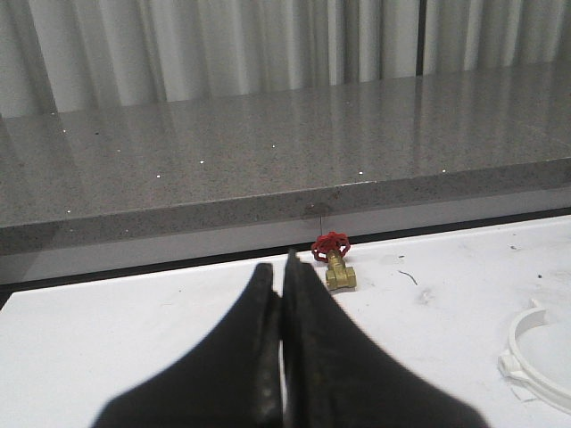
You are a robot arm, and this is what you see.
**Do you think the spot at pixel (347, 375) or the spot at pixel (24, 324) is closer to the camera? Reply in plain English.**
The spot at pixel (347, 375) is nearer the lens.

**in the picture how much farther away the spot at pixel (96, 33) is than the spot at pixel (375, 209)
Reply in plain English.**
45.3 cm more distance.

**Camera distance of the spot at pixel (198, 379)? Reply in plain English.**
The spot at pixel (198, 379) sits about 6.7 cm away.

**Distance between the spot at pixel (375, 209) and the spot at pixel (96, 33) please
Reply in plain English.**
It's about 84.1 cm.

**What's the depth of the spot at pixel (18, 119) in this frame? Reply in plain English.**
I'd say 108.2 cm.

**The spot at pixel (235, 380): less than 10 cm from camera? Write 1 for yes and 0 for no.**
1

